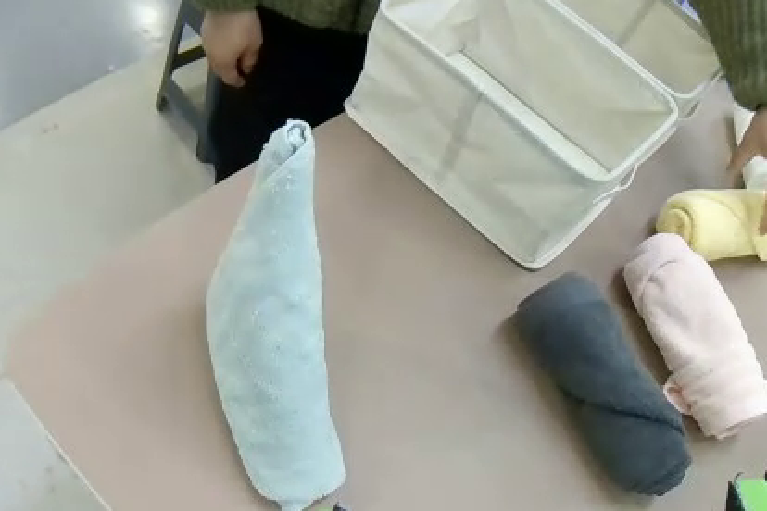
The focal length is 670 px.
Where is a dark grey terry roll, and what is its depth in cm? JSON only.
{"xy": [567, 321], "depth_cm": 56.9}
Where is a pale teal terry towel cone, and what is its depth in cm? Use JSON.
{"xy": [265, 337], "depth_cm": 41.8}
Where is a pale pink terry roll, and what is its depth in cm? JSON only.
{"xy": [719, 386], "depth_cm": 61.2}
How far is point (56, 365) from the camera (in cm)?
45.2
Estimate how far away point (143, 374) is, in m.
0.478
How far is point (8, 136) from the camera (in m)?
1.434
